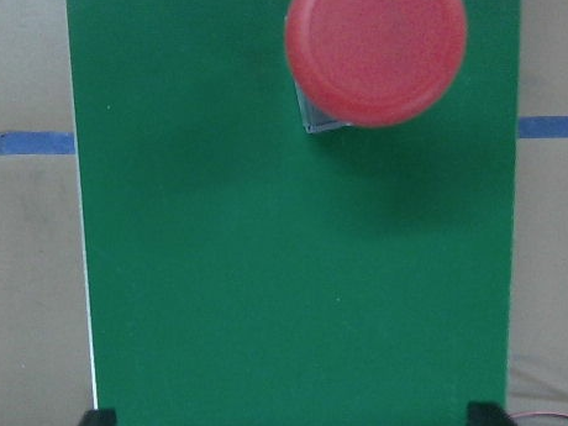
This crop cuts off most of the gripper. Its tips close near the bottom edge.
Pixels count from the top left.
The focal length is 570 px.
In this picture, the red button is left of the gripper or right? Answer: The red button? right.
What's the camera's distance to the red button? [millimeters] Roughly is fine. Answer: Roughly 127 mm from the viewpoint.
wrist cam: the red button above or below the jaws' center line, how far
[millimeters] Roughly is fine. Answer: Shift 101 mm up to line up.
